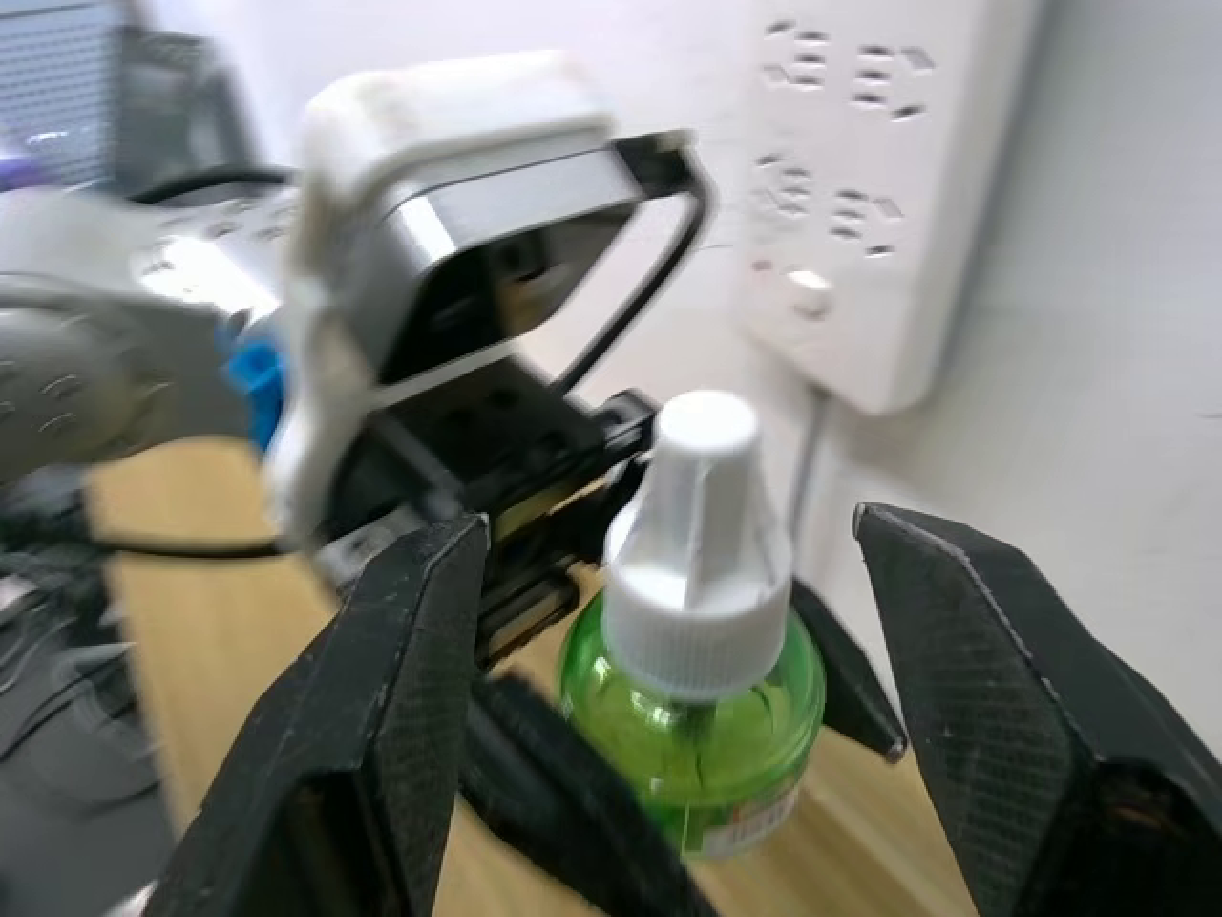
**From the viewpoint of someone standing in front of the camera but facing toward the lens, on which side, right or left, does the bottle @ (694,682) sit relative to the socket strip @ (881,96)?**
Right

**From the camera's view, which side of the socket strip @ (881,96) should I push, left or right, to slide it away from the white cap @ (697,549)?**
Left

